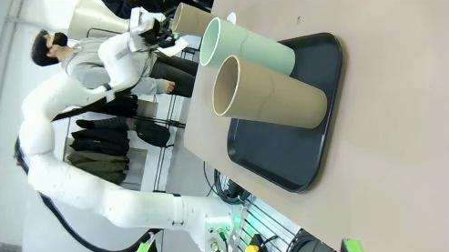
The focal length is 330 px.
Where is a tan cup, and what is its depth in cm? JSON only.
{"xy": [252, 92], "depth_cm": 42.3}
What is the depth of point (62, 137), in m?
3.760
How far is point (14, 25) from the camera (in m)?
3.164
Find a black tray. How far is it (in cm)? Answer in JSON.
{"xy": [285, 155], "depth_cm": 57.7}
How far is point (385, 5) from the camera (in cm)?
39.9
